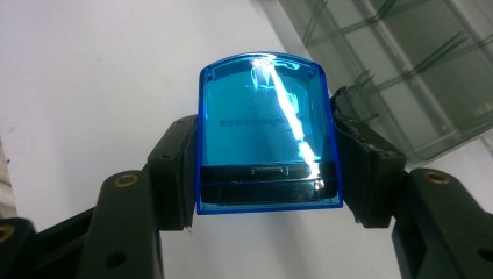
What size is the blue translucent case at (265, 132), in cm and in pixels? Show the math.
True size ~ 5.5 cm
Opposite edges: (261, 51), (269, 210)
Apparent size = sqrt((269 - 261)**2 + (210 - 51)**2) = 159 px
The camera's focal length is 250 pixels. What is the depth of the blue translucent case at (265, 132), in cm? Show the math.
Distance = focal length * true size / apparent size = 250 * 5.5 / 159 = 8.6 cm
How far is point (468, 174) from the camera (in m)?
0.157
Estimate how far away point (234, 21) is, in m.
0.178
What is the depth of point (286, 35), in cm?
17.7
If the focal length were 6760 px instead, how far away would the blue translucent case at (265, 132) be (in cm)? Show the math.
Distance = focal length * true size / apparent size = 6760 * 5.5 / 159 = 233.8 cm
